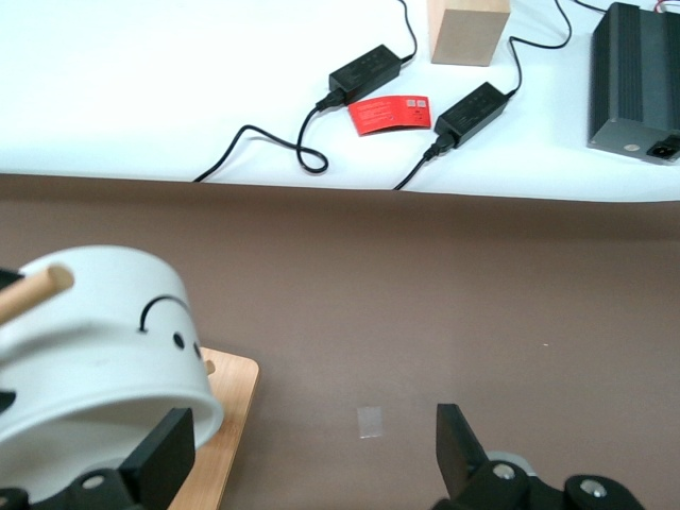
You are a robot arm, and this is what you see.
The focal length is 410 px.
Aiming the tool tip at the mug seen at <97, 340> without moving forward requires 9 centimeters left and 3 centimeters up.
The estimated depth of the mug seen at <97, 340> from the camera is 16 centimeters.
Aligning the TCP with the wooden peg seen at <32, 292> requires a shift to the left.
For the fingers to point right at the wooden peg seen at <32, 292>, the wrist-cam view says move up.
